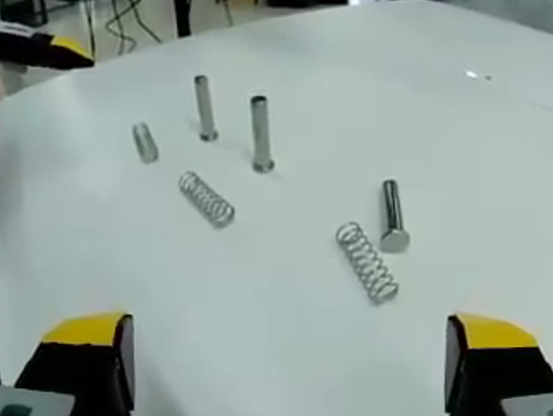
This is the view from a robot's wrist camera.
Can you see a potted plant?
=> no
